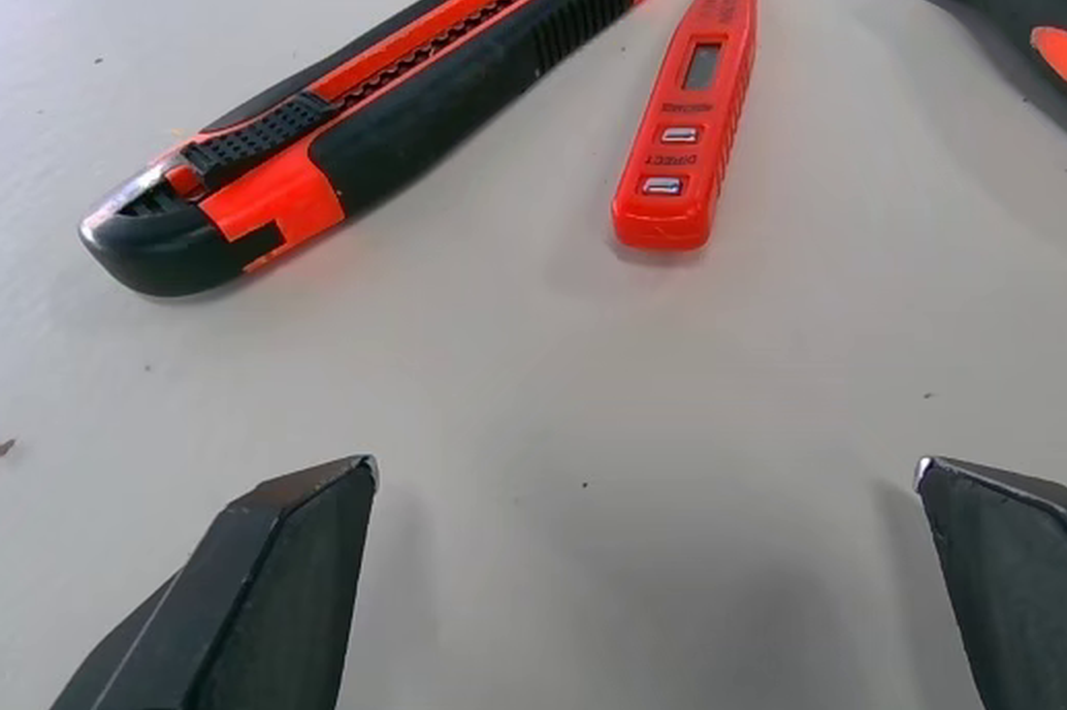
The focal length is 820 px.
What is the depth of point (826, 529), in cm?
11.3
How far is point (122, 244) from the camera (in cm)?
14.1
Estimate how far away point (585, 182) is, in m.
0.161
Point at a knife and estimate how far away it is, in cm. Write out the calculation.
Location: (380, 114)
Edge pixels: (345, 48), (419, 175)
Size in pixels = √((419 - 345)² + (175 - 48)²) = 147 px
True size ≈ 3.0 cm
Depth = focal length · true size / size in pixels = 820 · 3.0 / 147 = 16.7 cm
